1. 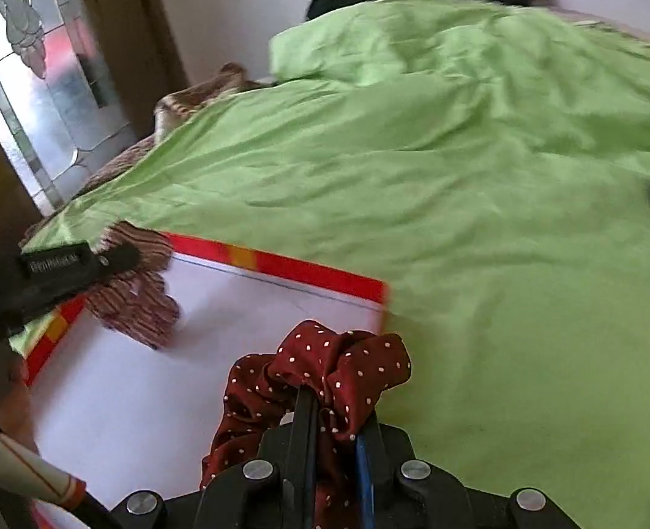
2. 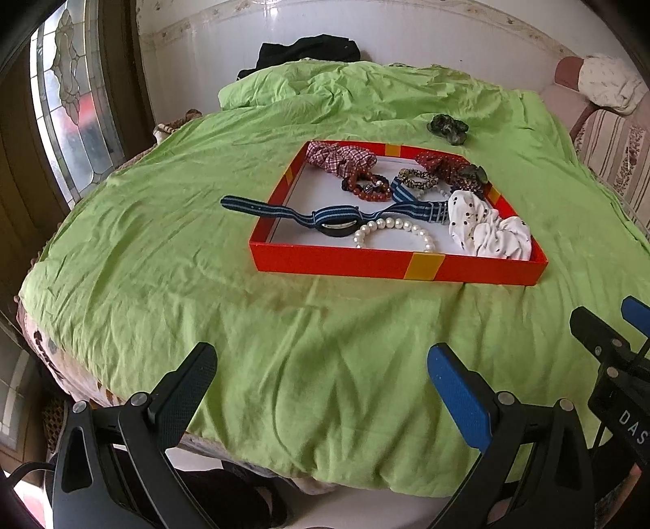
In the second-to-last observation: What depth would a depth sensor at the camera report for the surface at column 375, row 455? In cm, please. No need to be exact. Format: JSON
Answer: {"value_cm": 8}
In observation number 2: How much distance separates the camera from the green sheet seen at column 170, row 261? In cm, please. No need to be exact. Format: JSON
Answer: {"value_cm": 21}
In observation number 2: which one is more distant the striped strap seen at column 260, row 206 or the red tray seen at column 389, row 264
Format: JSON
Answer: {"value": "striped strap"}
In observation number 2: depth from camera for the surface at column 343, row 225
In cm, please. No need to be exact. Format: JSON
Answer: {"value_cm": 22}
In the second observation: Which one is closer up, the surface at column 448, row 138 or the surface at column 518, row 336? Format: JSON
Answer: {"value": "surface at column 518, row 336"}
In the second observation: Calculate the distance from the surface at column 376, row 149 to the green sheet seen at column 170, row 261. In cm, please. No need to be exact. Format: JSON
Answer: {"value_cm": 33}
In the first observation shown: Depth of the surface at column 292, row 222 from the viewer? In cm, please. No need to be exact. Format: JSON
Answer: {"value_cm": 36}
